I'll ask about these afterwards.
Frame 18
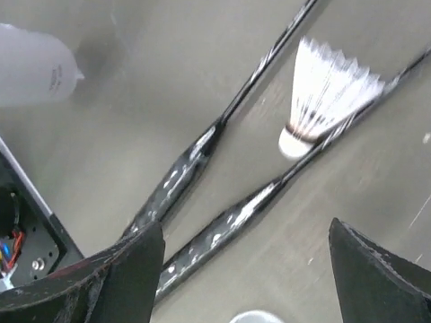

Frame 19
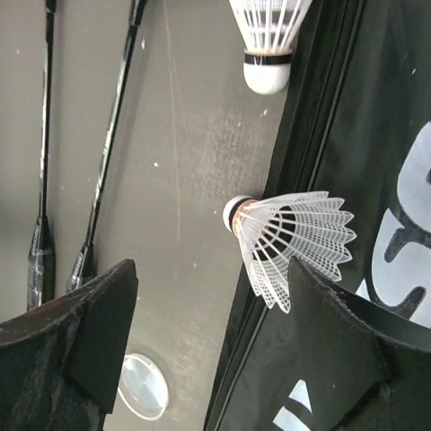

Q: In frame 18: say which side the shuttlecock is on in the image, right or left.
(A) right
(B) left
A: A
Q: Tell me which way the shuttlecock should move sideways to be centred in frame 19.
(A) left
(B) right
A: A
